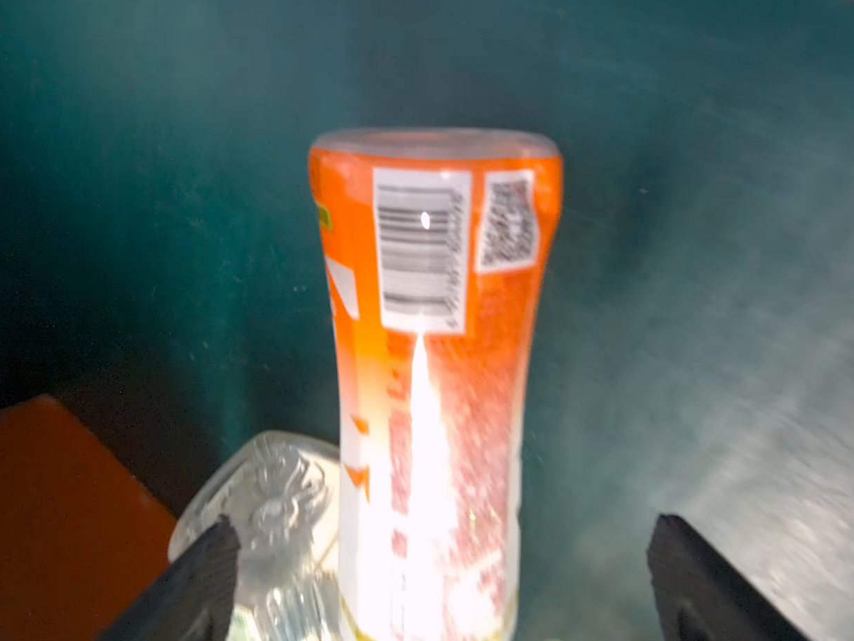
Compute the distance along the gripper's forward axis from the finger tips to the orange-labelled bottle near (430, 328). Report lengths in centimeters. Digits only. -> 2.2
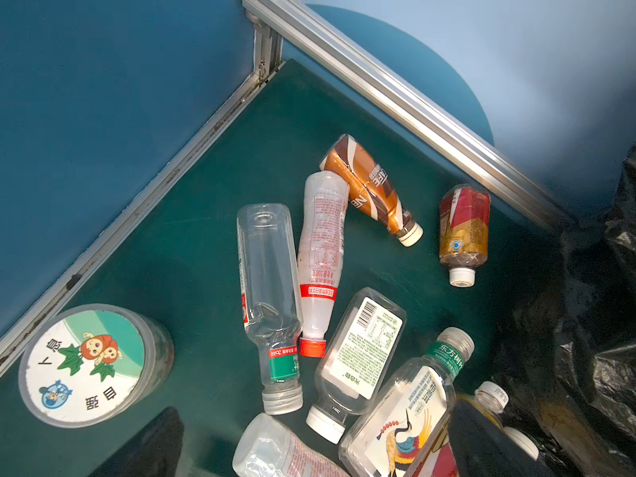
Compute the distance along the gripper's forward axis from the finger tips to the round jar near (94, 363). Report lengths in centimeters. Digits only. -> 8.5
